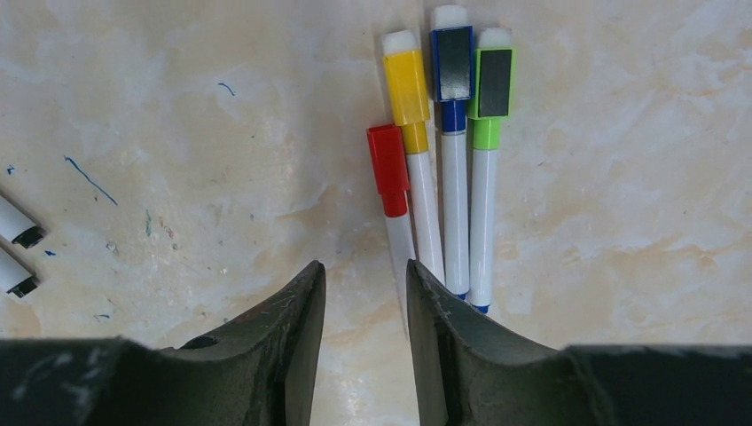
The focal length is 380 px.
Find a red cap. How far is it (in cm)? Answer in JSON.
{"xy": [385, 135], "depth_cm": 13.6}
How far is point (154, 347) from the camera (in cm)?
17.5
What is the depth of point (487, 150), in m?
0.142
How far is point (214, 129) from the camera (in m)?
0.144
